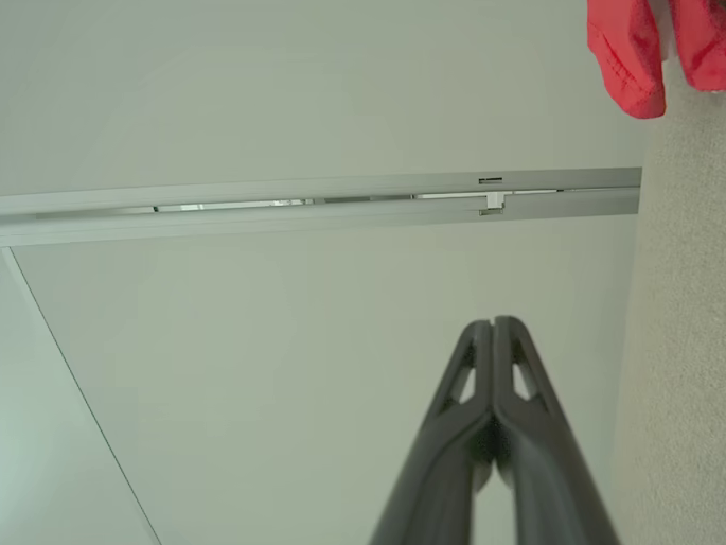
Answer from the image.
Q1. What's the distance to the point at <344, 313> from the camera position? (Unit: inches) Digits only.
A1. 28.0

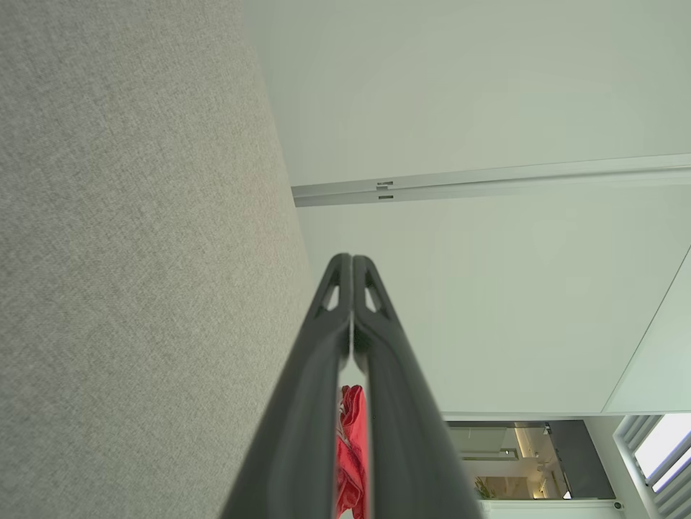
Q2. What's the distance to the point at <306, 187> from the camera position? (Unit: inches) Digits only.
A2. 31.8

